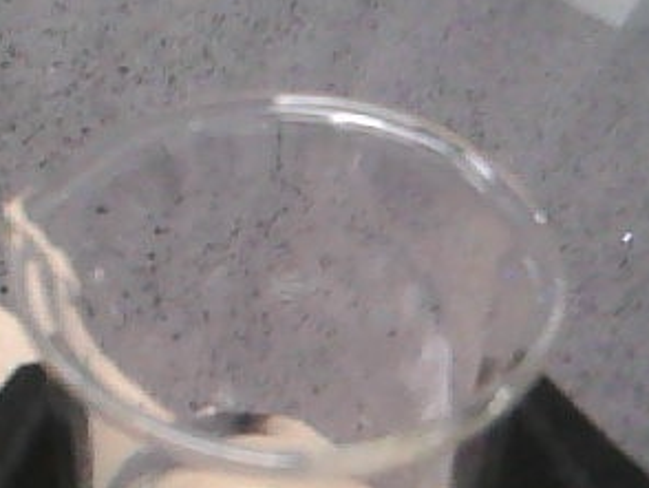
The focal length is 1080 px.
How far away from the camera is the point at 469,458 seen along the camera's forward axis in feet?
0.35

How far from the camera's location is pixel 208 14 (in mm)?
405

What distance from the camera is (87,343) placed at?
11.8 centimetres

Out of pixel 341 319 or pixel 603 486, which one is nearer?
pixel 603 486

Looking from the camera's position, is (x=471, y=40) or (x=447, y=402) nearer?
(x=447, y=402)

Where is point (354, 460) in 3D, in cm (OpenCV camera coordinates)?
(0.2, 1.8, 9.3)

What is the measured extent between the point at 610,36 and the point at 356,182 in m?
0.40

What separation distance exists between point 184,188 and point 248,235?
1.0 cm

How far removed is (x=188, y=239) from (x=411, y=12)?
0.35 metres

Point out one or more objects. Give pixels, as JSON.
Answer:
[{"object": "clear glass beaker", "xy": [281, 303]}]

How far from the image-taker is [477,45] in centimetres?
44.8

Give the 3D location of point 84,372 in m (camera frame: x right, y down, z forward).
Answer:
(-0.022, 0.012, 0.099)

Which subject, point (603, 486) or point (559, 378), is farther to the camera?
point (559, 378)

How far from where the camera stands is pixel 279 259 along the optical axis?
0.13 meters

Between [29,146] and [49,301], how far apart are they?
225mm

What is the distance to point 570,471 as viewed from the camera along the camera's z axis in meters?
0.09

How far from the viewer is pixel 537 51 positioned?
0.46m

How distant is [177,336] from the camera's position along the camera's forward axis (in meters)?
0.13
